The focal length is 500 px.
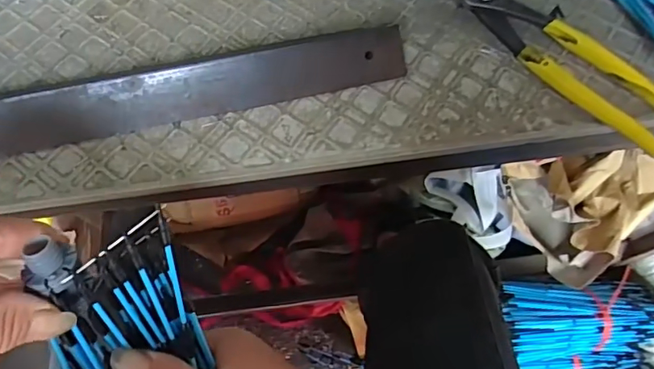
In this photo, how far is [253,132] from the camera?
0.32m

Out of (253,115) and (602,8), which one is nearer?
(253,115)

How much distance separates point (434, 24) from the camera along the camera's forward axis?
0.36 m

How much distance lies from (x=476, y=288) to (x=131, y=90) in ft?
1.09

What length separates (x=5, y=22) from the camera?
34.4 cm

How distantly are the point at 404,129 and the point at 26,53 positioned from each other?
10.65 inches

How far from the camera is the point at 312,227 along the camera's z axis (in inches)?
38.60

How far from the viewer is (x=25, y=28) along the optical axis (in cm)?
34.2

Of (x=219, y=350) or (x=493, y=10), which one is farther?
(x=493, y=10)

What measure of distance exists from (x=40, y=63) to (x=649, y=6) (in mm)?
422

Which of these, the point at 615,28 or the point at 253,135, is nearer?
the point at 253,135

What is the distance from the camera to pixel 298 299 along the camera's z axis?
0.98 m

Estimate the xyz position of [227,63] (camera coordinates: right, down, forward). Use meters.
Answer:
(-0.064, -0.078, 0.313)

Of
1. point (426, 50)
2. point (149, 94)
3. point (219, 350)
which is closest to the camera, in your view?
point (219, 350)

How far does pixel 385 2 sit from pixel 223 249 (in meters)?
0.78

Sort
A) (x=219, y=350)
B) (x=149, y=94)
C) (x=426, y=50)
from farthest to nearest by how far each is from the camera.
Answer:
1. (x=426, y=50)
2. (x=149, y=94)
3. (x=219, y=350)

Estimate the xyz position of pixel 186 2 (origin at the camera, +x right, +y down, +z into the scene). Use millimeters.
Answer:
(-106, -137, 359)

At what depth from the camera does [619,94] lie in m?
0.35

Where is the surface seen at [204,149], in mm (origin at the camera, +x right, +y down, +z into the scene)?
(-80, -23, 316)

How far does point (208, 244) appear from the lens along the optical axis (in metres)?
1.06

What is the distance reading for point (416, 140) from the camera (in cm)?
32.9

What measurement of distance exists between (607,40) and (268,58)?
0.25 meters

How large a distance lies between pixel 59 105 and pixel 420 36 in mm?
250
